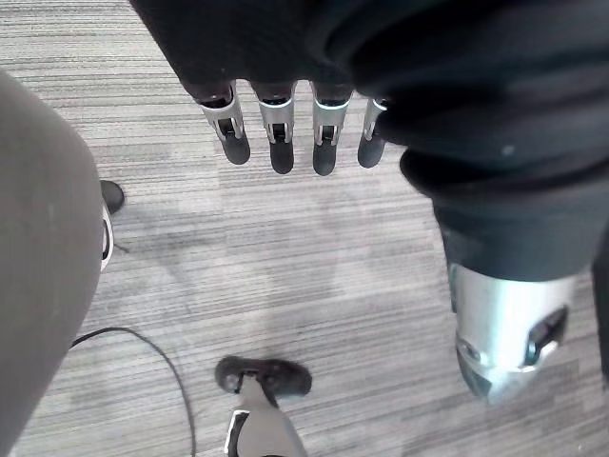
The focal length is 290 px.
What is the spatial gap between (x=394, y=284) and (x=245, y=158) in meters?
0.462

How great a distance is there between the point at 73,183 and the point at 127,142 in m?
0.396

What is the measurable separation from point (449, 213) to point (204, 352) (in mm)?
537

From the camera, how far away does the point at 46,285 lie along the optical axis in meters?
0.134

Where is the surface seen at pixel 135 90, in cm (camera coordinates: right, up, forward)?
(-29.9, 24.6, 48.8)

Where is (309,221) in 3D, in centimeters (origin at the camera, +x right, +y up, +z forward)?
(-0.6, 3.0, 54.7)

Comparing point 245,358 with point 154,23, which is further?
point 245,358

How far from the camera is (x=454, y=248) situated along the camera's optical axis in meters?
0.084

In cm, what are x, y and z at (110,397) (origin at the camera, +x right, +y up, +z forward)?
(-34.1, -27.1, 48.6)

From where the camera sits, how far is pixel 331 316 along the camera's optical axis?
0.552 meters

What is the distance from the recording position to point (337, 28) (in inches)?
2.62

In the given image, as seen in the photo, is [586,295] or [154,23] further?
[586,295]

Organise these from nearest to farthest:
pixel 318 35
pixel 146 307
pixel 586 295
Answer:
pixel 318 35
pixel 146 307
pixel 586 295

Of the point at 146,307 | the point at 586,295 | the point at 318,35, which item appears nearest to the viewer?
the point at 318,35

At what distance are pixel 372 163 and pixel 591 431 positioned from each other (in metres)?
0.920

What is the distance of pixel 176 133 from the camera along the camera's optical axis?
0.501 m

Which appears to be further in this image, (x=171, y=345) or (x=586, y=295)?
(x=586, y=295)

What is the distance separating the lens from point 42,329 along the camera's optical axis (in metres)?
0.136

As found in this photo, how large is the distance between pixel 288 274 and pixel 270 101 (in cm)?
42.2

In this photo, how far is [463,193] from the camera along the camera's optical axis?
64mm

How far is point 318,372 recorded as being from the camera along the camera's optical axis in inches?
21.47

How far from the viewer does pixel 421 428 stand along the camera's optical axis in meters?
0.579

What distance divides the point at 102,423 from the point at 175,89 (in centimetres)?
58.2
